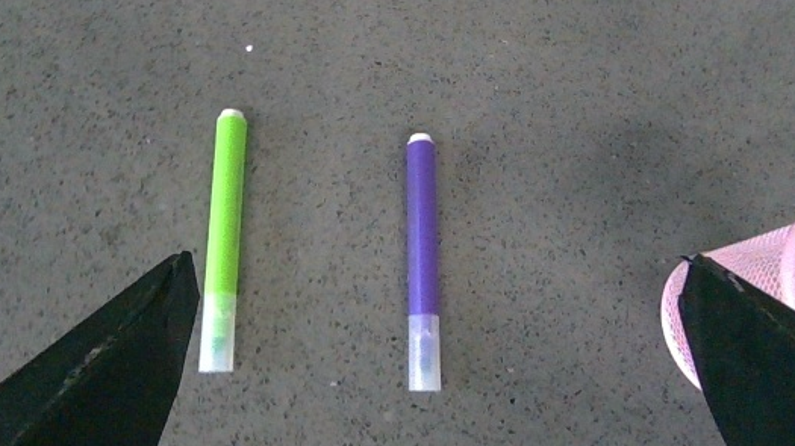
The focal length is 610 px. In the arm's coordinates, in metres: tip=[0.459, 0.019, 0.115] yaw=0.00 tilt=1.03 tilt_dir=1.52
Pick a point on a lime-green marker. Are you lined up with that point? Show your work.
Lime-green marker: at (217, 354)
Where the gripper would land, going straight down: (351, 409)
Gap right in the picture ~ -0.063 m
Gap up in the picture ~ 0.021 m
Picture right, in the arm's axes = (cos(yaw), sin(yaw)) = (cos(0.00), sin(0.00)) = (1.000, 0.000)
Picture up, in the arm's axes = (-sin(yaw), cos(yaw)) = (0.000, 1.000)
Move = gap right * picture right + gap up * picture up = -0.063 * (1.000, 0.000) + 0.021 * (0.000, 1.000) = (-0.063, 0.021) m
Target = tip + move = (0.459, 0.019) + (-0.063, 0.021) = (0.396, 0.040) m
Distance to move = sqrt((-0.063)**2 + 0.021**2) = 0.066 m
Lined up (within 0.02 m)? 0.066 >= 0.02, so no
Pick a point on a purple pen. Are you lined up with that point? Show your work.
Purple pen: at (421, 167)
Where the gripper would land, going straight down: (351, 409)
Gap right in the picture ~ 0.032 m
Gap up in the picture ~ 0.120 m
Picture right, in the arm's axes = (cos(yaw), sin(yaw)) = (cos(0.00), sin(0.00)) = (1.000, 0.000)
Picture up, in the arm's axes = (-sin(yaw), cos(yaw)) = (0.000, 1.000)
Move = gap right * picture right + gap up * picture up = 0.032 * (1.000, 0.000) + 0.120 * (0.000, 1.000) = (0.032, 0.120) m
Target = tip + move = (0.459, 0.019) + (0.032, 0.120) = (0.491, 0.139) m
Distance to move = sqrt(0.032**2 + 0.120**2) = 0.124 m
Lined up (within 0.02 m)? 0.124 >= 0.02, so no
